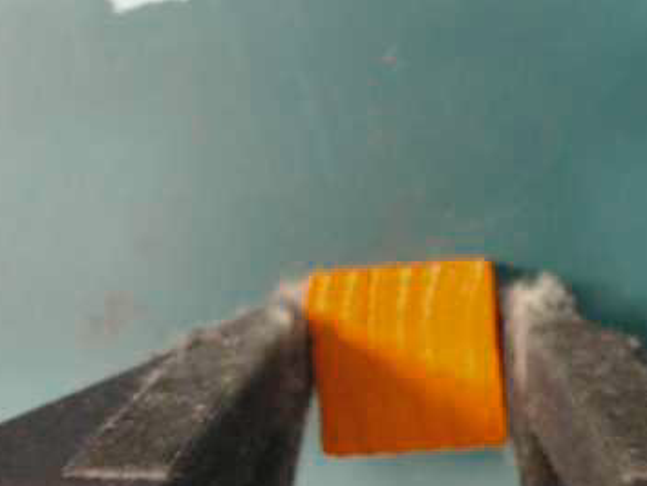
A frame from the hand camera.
Estimate the distance that separates pixel (328,11) and pixel (483,399). In inches, please.

2.4 inches

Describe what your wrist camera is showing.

An orange block with a wood-like grain sits between two worn, dark gripper fingers above a blue-green surface.

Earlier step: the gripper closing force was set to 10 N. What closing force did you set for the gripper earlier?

The gripper closing force was set to 10 N.

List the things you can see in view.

Orange block, two gripper fingers, blue-green surface, white patch

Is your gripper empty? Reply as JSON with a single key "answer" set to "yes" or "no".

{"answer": "no"}

